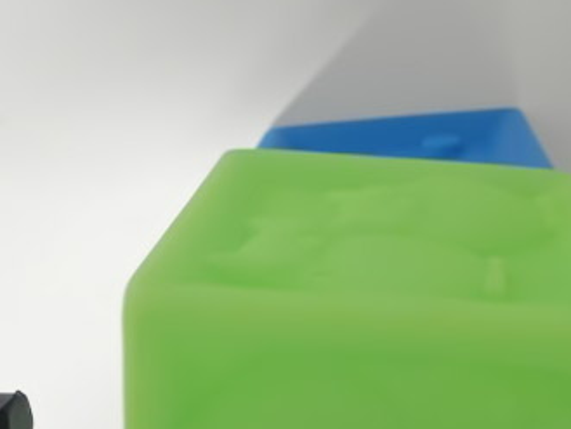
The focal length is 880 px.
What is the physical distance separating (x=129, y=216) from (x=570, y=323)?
12.6 centimetres

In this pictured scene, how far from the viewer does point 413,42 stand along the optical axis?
173 mm

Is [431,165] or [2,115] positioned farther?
[2,115]

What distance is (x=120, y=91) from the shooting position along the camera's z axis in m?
0.185

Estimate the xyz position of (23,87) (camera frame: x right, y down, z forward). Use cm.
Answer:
(-5.3, -2.6, 18.7)

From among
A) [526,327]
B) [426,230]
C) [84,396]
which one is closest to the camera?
[526,327]

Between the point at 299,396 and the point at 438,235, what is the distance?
0.092ft

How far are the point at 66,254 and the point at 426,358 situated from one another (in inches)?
5.07

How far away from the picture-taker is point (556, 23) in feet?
0.552

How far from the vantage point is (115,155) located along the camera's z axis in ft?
0.623

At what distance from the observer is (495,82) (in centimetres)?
17.4

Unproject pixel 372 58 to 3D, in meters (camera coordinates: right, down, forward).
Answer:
(0.017, -0.032, 0.176)

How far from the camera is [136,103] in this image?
0.185 meters

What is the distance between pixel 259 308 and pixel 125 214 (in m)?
0.113

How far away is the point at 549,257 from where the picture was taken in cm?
10.0

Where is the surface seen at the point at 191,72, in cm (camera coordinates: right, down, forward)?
(-1.9, -2.9, 18.2)

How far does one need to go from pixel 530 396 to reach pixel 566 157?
103 mm

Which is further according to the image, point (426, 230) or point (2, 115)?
point (2, 115)

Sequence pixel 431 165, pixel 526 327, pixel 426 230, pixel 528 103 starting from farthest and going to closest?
pixel 528 103
pixel 431 165
pixel 426 230
pixel 526 327

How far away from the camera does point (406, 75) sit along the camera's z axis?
176 millimetres

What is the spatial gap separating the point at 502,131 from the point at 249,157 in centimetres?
5.8

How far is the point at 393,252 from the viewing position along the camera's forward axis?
0.099 m
